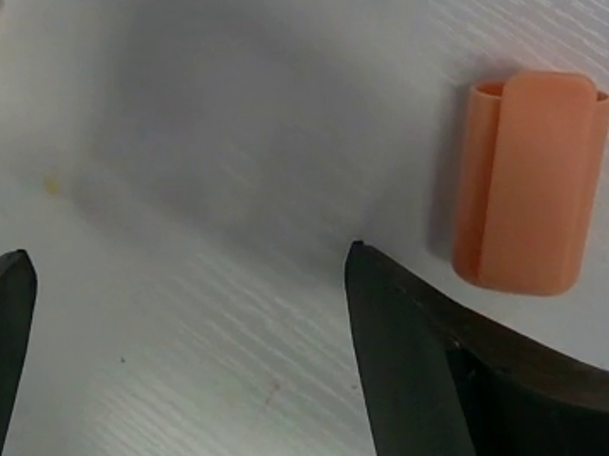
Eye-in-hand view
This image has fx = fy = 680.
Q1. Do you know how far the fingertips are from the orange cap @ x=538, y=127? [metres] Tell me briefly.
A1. Something like 0.075 m.

